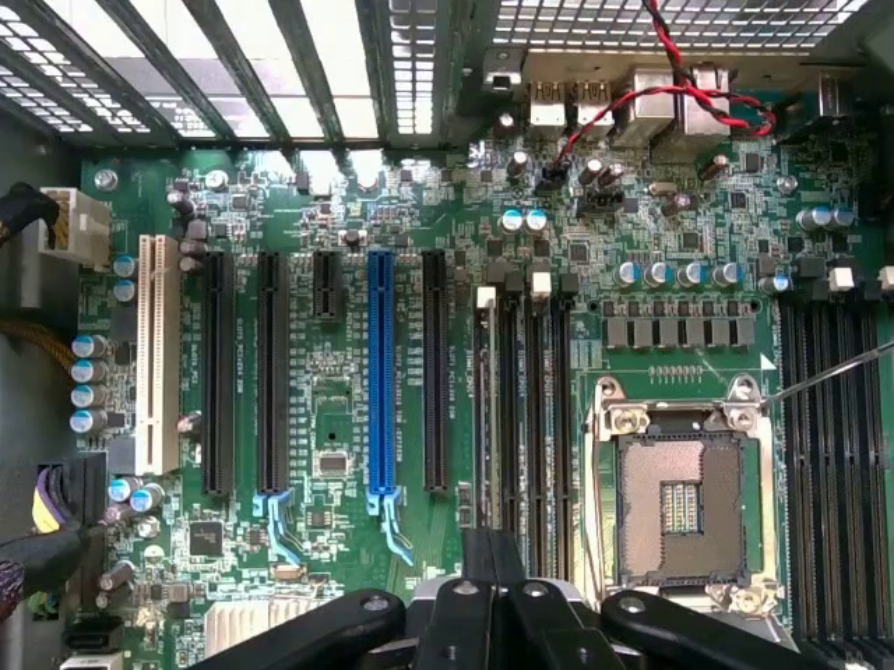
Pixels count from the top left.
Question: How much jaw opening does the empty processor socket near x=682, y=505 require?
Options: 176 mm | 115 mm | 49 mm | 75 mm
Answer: 49 mm

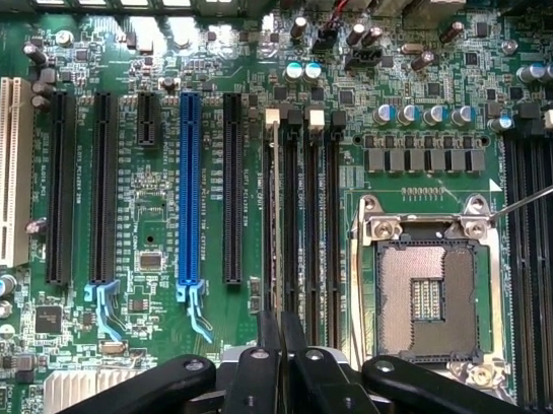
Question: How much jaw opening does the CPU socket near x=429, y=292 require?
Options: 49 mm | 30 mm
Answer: 49 mm

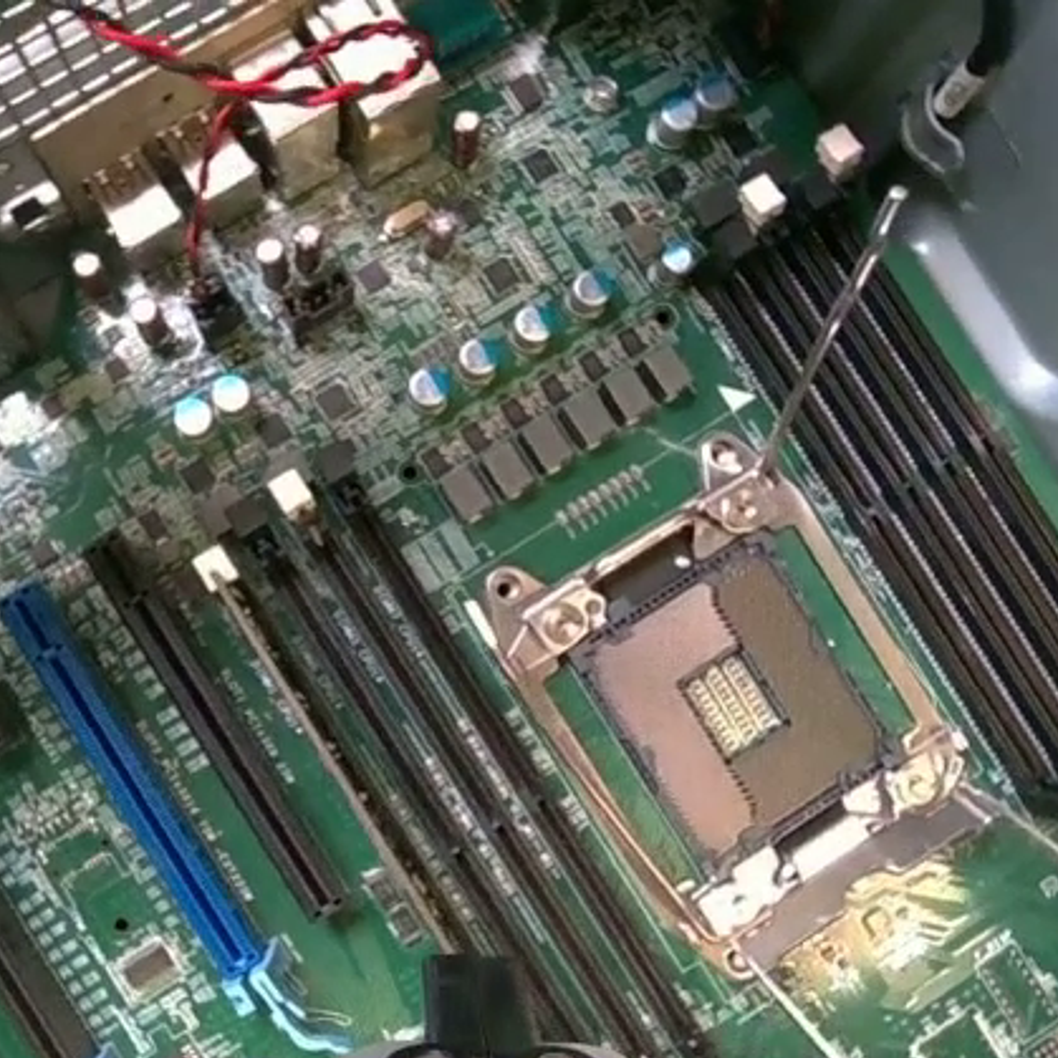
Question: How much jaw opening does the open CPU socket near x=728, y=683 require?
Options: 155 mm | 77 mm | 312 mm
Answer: 77 mm

